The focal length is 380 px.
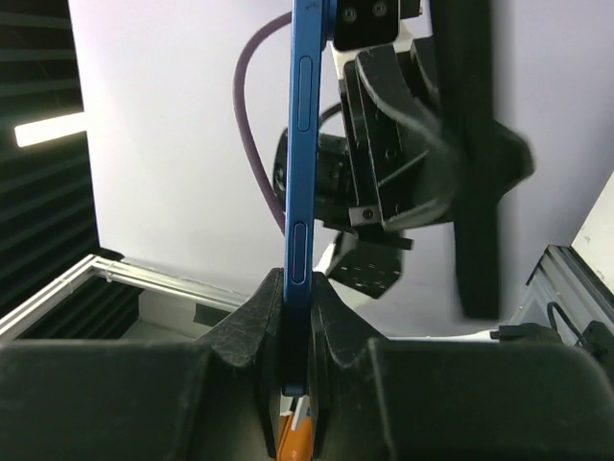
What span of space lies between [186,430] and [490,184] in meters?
0.131

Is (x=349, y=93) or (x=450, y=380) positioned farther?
(x=349, y=93)

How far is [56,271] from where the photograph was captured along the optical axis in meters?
2.346

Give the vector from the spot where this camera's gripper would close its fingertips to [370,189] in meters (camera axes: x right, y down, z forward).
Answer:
(0.042, -0.042, 0.074)

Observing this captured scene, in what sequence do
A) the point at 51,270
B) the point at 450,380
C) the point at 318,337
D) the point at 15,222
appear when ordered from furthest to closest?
the point at 51,270
the point at 15,222
the point at 318,337
the point at 450,380

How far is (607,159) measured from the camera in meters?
0.587

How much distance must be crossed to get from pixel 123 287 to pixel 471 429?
358.4cm

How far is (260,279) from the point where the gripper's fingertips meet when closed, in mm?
684

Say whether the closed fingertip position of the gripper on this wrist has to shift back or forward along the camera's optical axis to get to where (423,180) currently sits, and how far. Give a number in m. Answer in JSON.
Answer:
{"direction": "forward", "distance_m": 0.025}

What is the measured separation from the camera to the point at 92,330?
115.85 inches

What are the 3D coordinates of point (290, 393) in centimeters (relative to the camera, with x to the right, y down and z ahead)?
(-0.4, 4.6, 10.6)

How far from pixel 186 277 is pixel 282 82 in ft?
1.591

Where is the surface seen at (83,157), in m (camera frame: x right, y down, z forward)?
(-1.400, -0.450, 2.371)

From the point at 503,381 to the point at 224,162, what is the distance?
71.3cm

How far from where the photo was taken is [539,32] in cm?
53.3

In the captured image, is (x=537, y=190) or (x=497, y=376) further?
(x=537, y=190)

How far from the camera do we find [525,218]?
0.657m

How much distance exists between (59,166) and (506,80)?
2.412 metres

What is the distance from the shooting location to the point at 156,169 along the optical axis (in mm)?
749

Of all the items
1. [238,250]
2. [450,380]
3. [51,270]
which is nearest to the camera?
[450,380]

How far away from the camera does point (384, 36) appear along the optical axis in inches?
9.20

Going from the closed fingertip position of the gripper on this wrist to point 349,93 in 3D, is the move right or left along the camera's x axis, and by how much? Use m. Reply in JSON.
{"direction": "right", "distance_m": 0.028}

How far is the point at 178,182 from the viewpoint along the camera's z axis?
0.752 metres

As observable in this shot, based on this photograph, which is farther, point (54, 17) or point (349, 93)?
point (54, 17)

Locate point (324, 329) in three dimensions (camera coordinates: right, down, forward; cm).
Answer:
(0.4, 2.3, 8.5)

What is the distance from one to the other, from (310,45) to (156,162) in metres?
0.711

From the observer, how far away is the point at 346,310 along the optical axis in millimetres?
99
